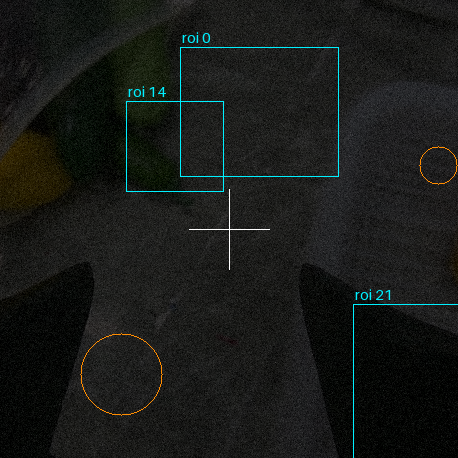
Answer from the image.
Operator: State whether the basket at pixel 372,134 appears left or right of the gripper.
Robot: right
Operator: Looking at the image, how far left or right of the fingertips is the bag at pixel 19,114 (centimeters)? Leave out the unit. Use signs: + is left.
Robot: +10.7
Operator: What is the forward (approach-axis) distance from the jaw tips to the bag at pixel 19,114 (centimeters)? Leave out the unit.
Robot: 11.0
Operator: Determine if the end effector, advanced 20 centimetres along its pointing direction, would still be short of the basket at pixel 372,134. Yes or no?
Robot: No
